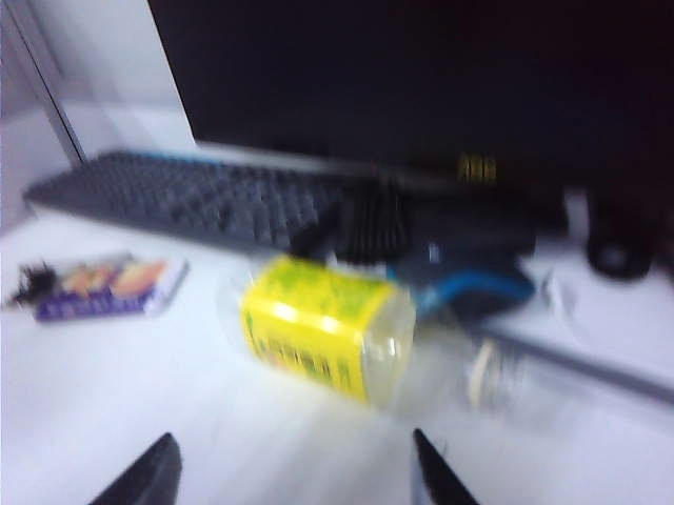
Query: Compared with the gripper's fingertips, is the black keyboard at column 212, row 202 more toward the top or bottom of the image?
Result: The black keyboard at column 212, row 202 is nearer the top of the image than the gripper's fingertips.
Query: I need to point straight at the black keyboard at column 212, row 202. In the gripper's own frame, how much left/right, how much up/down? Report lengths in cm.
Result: It's 12.5 centimeters left and 12.0 centimeters down in the gripper's frame.
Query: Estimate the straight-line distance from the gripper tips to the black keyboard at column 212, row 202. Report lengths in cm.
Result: That's about 39.5 centimeters.
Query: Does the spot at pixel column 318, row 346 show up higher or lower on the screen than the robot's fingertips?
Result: In the picture, the spot at pixel column 318, row 346 appears higher than the robot's fingertips.
